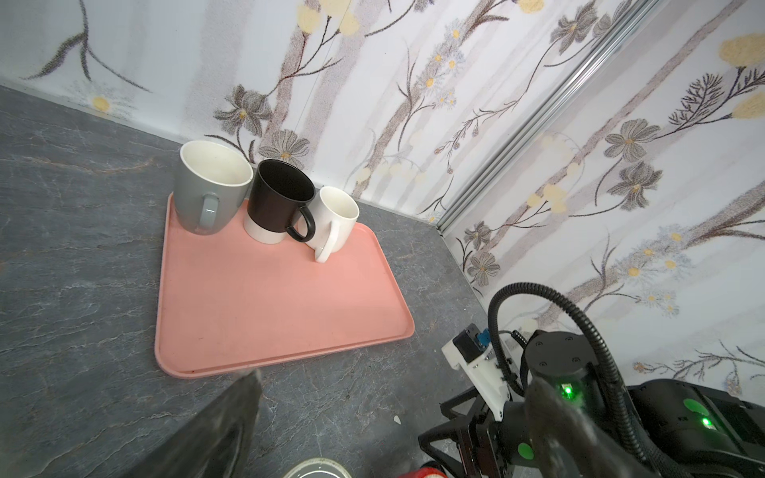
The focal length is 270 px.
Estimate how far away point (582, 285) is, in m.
0.671
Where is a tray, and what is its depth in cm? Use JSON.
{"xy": [256, 306], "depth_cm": 35.8}
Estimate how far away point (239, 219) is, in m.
0.434
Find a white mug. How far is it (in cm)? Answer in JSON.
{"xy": [336, 230], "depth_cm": 44.7}
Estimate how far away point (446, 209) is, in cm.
97.5
